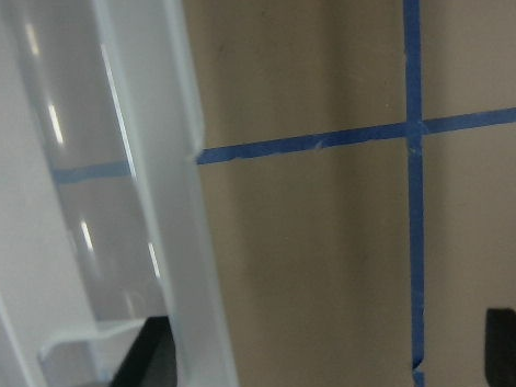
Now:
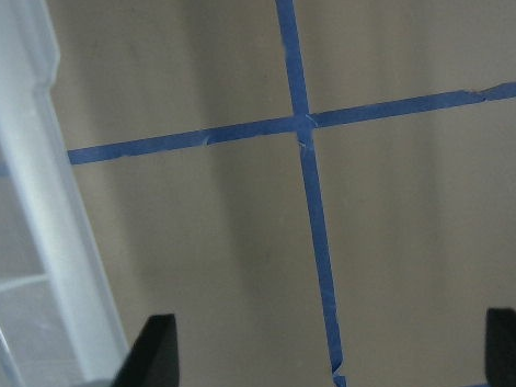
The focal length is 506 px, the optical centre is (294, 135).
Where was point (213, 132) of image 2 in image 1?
[327, 136]
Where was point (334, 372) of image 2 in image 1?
[415, 368]
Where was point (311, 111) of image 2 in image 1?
[424, 117]
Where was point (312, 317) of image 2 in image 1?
[401, 316]
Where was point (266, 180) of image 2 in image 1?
[373, 183]
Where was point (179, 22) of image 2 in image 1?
[307, 27]
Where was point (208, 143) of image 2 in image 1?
[322, 146]
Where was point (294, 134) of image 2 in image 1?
[404, 139]
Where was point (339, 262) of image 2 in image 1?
[432, 263]
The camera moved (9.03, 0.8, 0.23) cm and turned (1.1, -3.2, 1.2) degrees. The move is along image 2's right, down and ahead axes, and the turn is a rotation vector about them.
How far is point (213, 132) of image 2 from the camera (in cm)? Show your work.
Match in image 1: (327, 136)
Lens distortion: small
Corrected for the turn = (327, 136) rotated by (-1.1, 3.2, -1.2) degrees = (356, 145)
Disparity in x = 356 − 213 = 143 px
Pixels from centre = 356 − 294 = 62 px
Depth = (focal length × move right − pixels from centre × move ahead) / disparity = (506 × 9.03 − 62 × 0.23) / 143 = (4569.18 − 14.26) / 143 = 4554.92 / 143 = 31.9 cm
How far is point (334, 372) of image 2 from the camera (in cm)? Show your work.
Match in image 1: (415, 368)
Lens distortion: small
Corrected for the turn = (415, 368) rotated by (-1.1, 3.2, -1.2) degrees = (452, 381)
Disparity in x = 452 − 334 = 118 px
Pixels from centre = 452 − 294 = 158 px
Depth = (focal length × move right − pixels from centre × move ahead) / disparity = (506 × 9.03 − 158 × 0.23) / 118 = (4569.18 − 36.34) / 118 = 4532.84 / 118 = 38.4 cm
